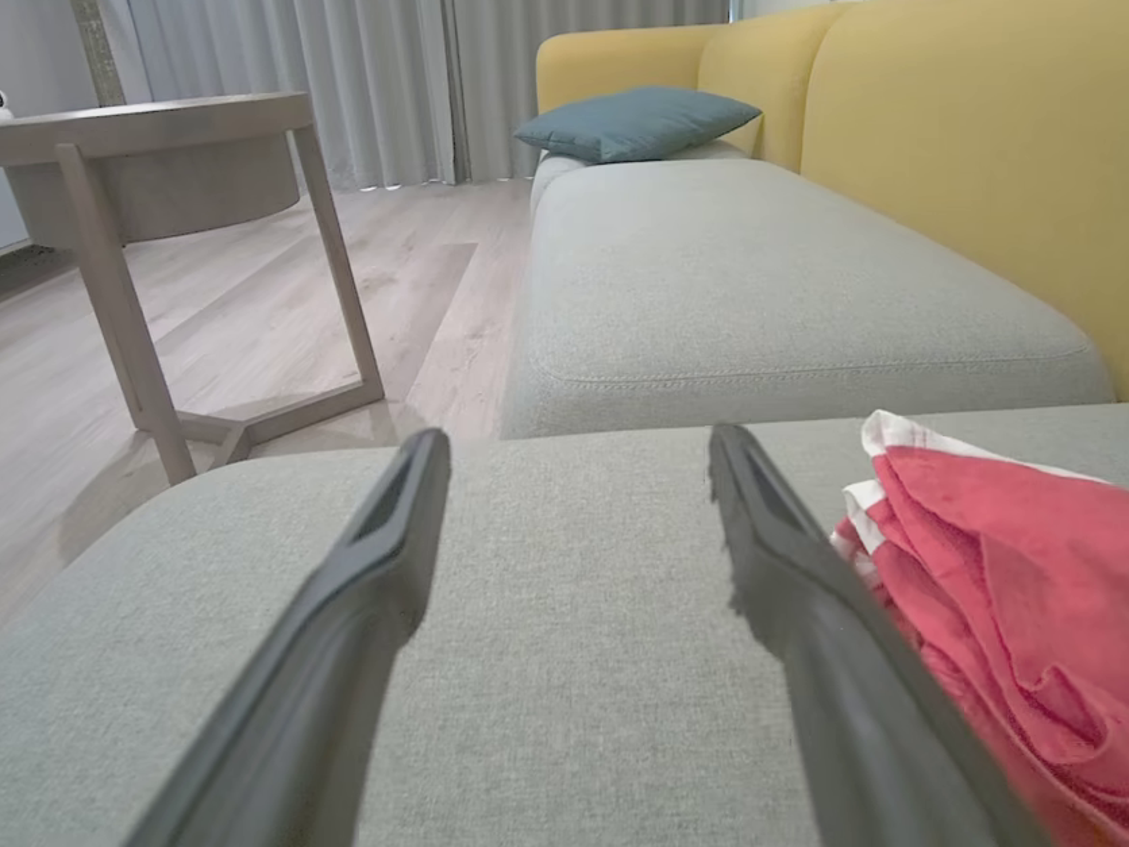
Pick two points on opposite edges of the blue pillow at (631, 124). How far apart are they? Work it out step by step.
Actual span ≈ 65.0 cm
Opposite edges: (516, 132), (760, 116)
Span in the image = √((760 − 516)² + (132 − 116)²) = 245 px
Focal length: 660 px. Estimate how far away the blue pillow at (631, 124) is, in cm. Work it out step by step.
Distance = focal length × actual span ÷ span in the image = 660 × 65.0 ÷ 245 = 175.1 cm
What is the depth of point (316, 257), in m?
2.331
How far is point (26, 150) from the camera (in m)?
0.737
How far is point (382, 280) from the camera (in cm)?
204.1
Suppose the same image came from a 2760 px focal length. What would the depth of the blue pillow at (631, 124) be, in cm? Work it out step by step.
Distance = focal length × actual span ÷ span in the image = 2760 × 65.0 ÷ 245 = 732.2 cm
